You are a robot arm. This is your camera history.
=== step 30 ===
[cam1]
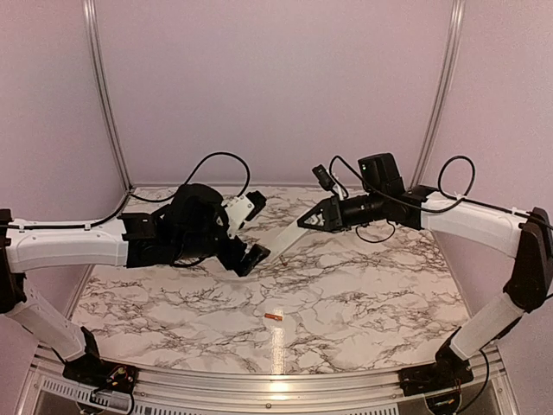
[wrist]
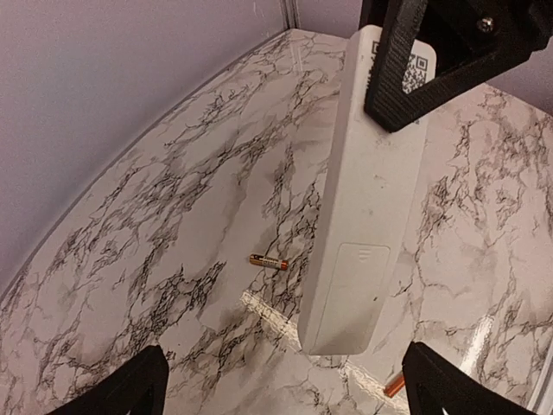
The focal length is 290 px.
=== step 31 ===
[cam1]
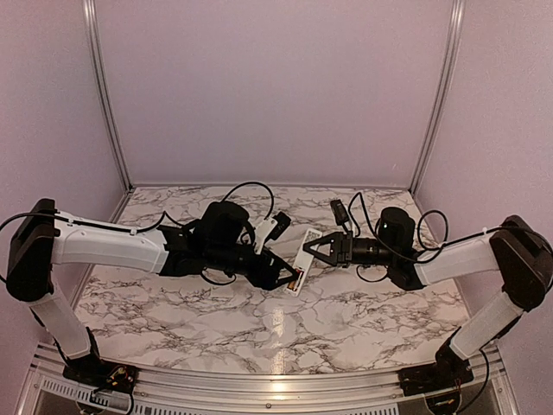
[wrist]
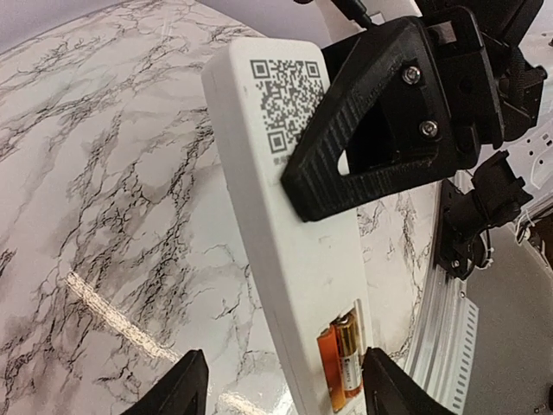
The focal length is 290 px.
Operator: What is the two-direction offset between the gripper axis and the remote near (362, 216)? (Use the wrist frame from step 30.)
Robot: Go 3.0 cm right and 4.0 cm up.
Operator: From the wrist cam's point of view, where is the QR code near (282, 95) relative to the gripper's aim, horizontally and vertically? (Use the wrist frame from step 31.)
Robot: That's 0.1 cm left and 8.5 cm up.
